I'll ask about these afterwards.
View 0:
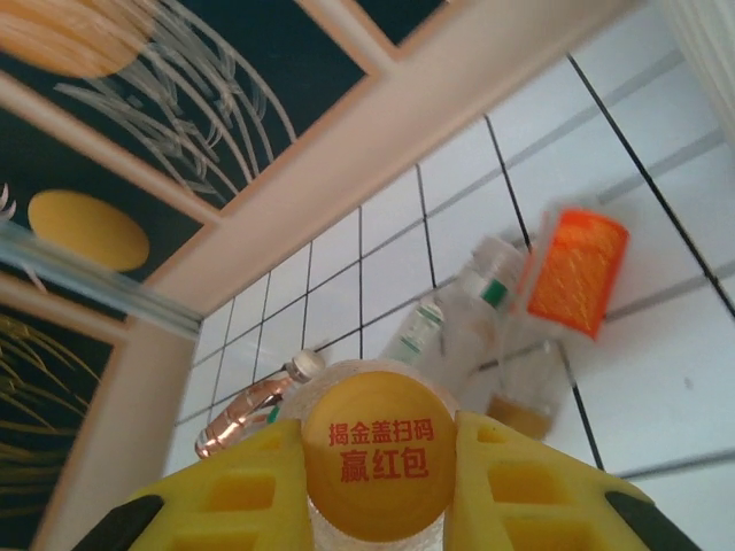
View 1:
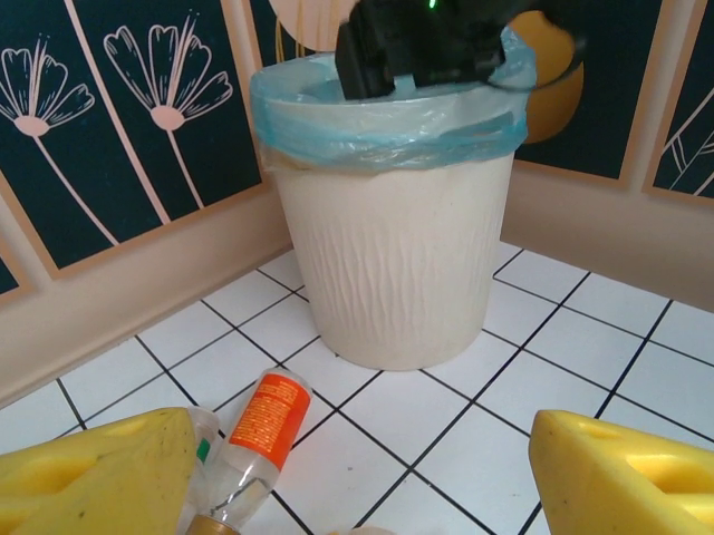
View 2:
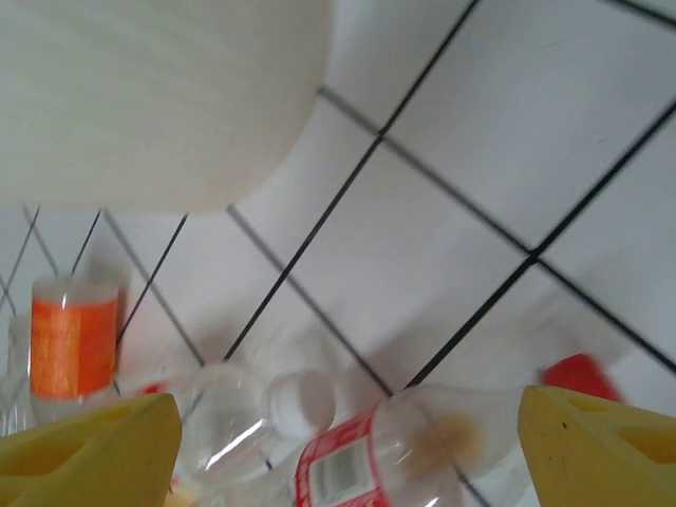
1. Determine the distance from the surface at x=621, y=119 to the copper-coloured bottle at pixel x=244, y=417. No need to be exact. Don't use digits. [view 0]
Four hundred sixty millimetres.
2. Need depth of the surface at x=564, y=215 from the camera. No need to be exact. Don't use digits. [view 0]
Two hundred ninety-seven millimetres.
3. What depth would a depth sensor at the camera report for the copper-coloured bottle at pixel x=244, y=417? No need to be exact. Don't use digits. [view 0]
Four hundred eighty-four millimetres.
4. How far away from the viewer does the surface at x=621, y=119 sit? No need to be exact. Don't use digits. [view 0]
Three hundred eighty-one millimetres.
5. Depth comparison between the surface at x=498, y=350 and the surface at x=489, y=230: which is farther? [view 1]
The surface at x=498, y=350.
